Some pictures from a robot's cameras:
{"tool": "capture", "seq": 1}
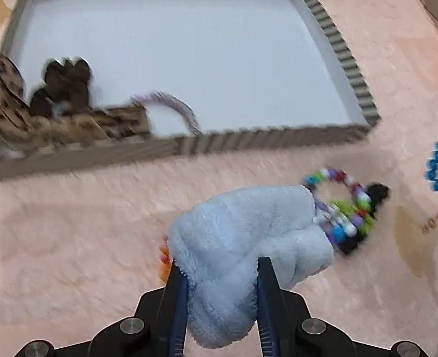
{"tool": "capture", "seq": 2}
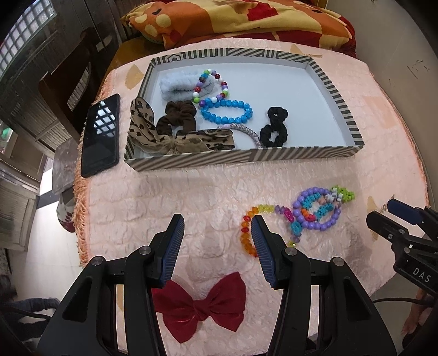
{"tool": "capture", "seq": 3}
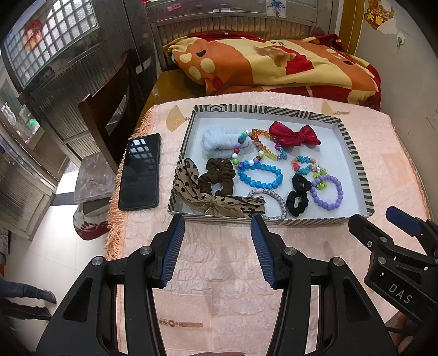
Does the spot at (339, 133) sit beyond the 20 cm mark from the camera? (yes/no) Yes
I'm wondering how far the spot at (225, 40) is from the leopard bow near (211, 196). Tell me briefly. Close to 44.5 cm.
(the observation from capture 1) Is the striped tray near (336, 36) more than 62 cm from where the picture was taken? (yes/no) No
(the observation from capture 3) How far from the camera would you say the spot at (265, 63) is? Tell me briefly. I'd estimate 30.1 cm.
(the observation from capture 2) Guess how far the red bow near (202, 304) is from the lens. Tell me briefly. Around 13.9 cm.
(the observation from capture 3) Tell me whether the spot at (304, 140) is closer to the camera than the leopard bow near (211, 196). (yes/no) No
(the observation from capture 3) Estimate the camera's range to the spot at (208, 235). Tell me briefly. Close to 23.0 cm.
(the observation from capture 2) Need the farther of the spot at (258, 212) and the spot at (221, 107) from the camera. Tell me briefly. It would be the spot at (221, 107).
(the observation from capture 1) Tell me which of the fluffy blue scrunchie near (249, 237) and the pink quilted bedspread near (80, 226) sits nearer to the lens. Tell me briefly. The fluffy blue scrunchie, it seems.
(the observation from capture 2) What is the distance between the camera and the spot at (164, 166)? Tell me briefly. The spot at (164, 166) sits about 19.6 cm away.
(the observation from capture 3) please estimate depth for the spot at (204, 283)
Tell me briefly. That's 19.7 cm.
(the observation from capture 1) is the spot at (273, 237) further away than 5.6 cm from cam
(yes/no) Yes
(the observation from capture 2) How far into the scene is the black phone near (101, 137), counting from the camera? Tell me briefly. I'd say 22.1 cm.
